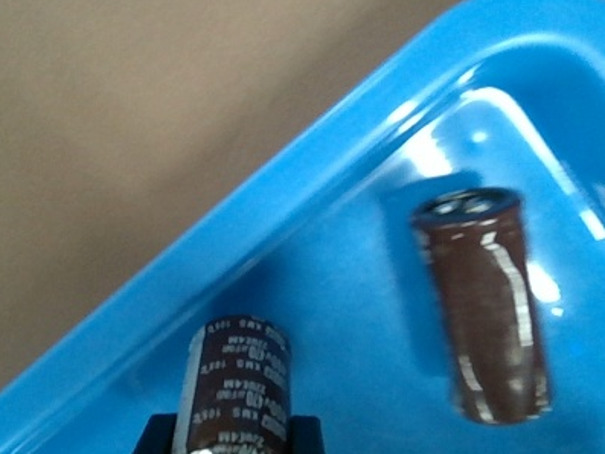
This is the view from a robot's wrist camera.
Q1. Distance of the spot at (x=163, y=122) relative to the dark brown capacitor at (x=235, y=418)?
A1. Somewhere around 0.084 m.

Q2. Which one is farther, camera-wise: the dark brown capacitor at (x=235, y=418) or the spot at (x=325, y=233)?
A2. The spot at (x=325, y=233), by depth.

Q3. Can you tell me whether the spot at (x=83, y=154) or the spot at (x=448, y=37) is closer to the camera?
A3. The spot at (x=448, y=37) is nearer.

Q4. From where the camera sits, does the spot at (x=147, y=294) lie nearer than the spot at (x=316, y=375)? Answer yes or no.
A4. yes

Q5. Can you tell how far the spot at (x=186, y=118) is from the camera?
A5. It's 0.168 m away.

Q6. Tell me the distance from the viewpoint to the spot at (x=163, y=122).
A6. Its depth is about 0.168 m.

